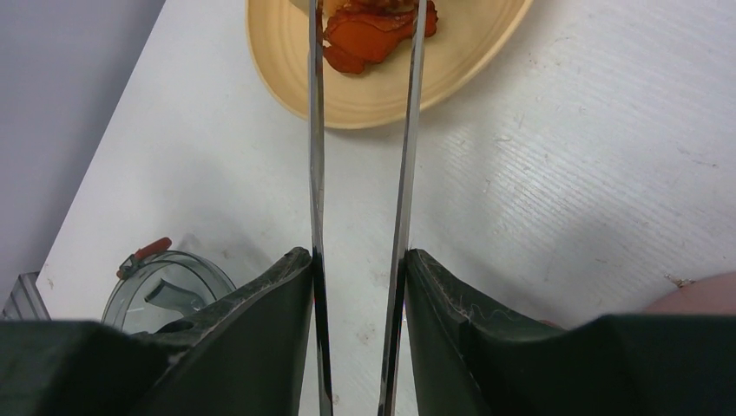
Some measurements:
[INFO] approach-axis distance from the jaw tips to the yellow plate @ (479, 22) (metres): 0.128
[INFO] the yellow plate left/right of gripper: right
